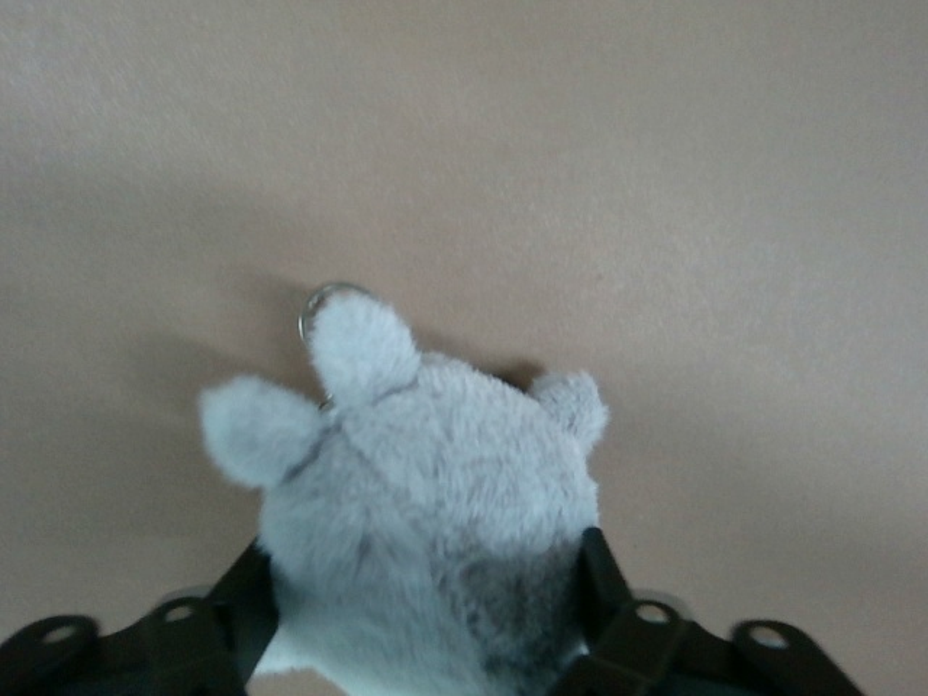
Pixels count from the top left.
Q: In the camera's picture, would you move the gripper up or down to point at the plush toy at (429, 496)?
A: Up
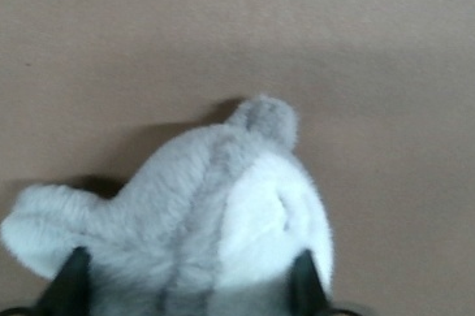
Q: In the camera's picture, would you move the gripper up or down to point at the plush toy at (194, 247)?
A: Up
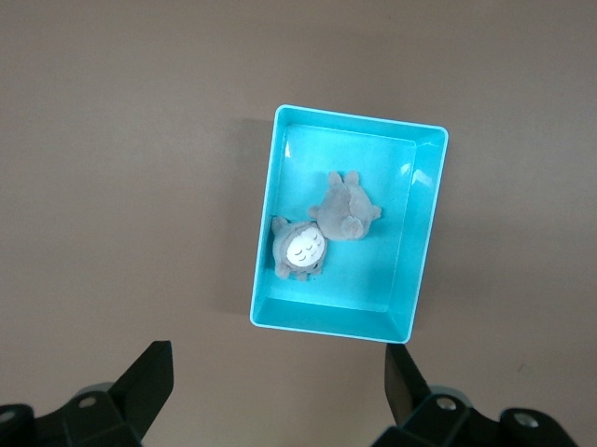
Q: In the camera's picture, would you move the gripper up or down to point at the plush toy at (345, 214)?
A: Up
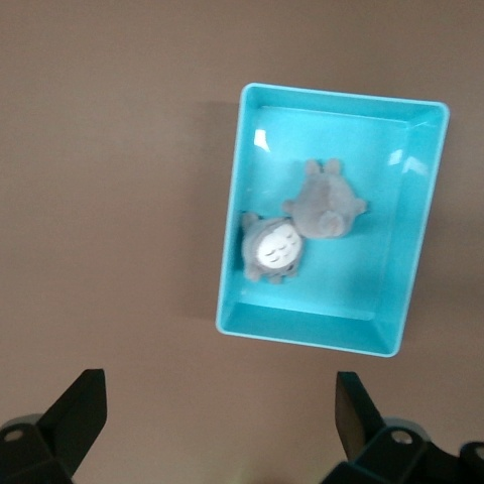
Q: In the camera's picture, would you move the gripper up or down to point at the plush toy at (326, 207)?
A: Up
